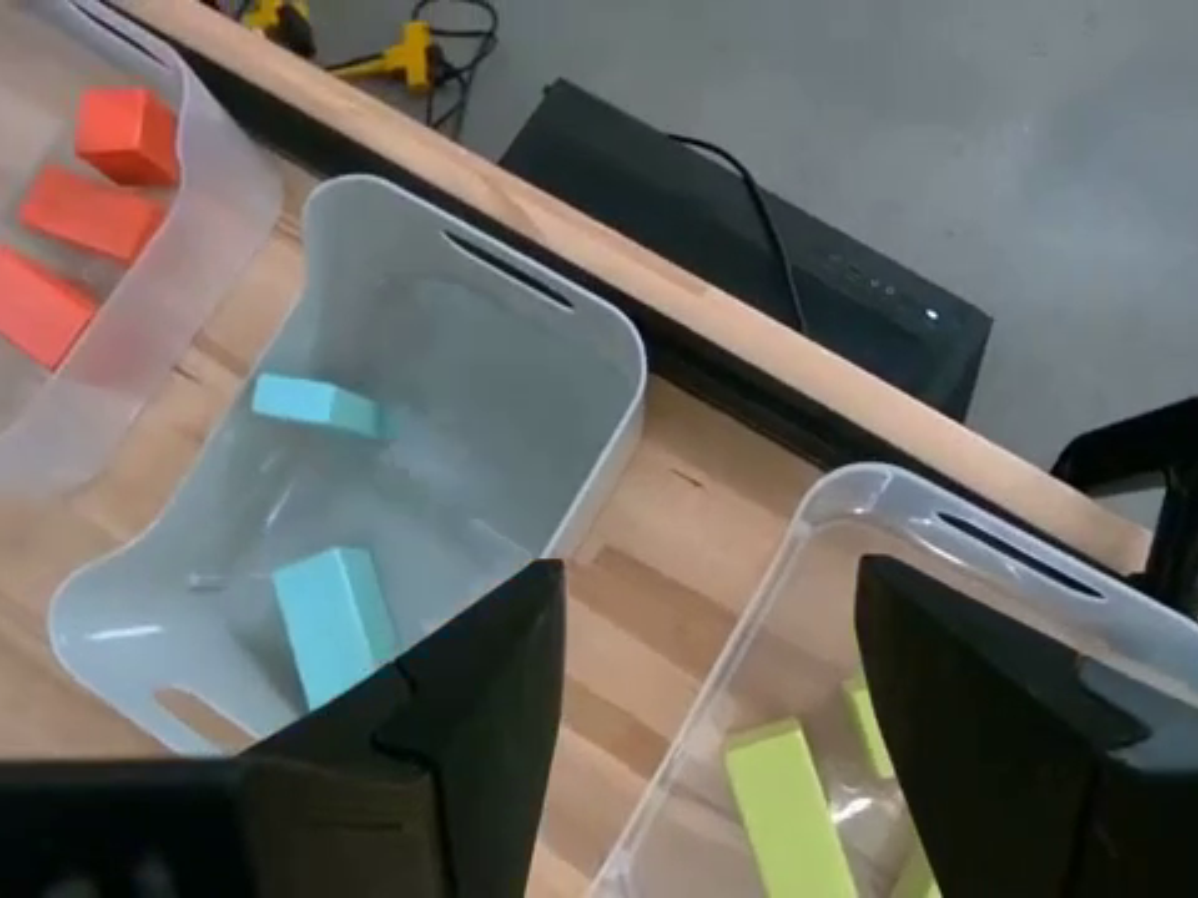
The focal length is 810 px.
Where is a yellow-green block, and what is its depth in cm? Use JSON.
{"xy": [792, 834], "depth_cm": 27.9}
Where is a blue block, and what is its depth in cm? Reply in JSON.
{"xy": [325, 587], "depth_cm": 30.9}
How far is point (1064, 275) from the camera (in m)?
1.209
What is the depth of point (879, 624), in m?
0.096
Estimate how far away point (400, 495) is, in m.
0.345
